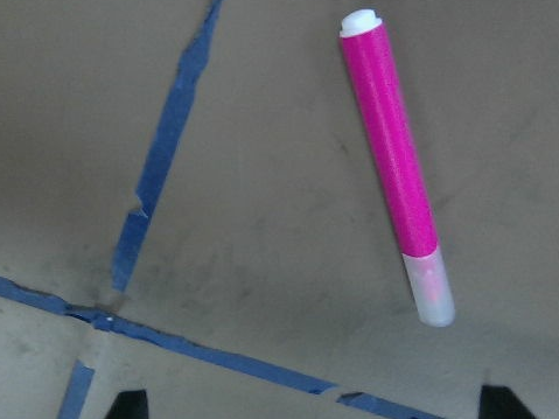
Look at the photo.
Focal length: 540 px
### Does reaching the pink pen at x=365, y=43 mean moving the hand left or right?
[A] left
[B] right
[B] right

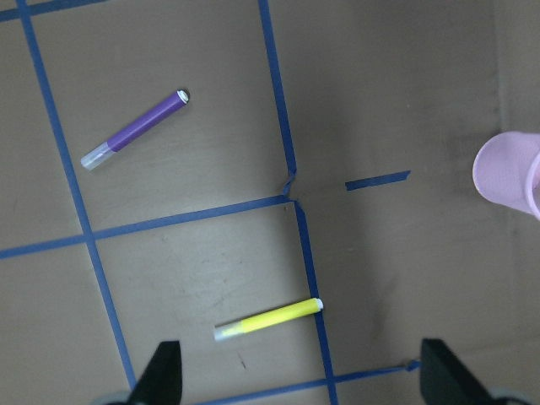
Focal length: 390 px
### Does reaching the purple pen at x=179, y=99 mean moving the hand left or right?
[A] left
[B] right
[A] left

